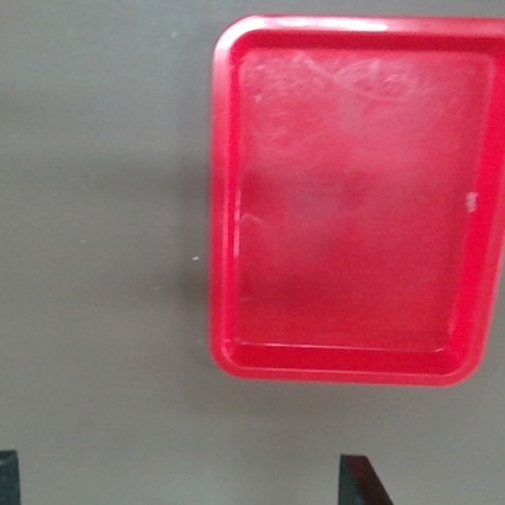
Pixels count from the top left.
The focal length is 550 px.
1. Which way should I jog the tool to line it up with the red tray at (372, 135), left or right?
Right.
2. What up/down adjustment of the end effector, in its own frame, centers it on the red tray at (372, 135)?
Up: 140 millimetres.
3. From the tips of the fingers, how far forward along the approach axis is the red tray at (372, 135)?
Approx. 341 millimetres.
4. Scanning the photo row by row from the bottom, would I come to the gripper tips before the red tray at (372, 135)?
Yes.
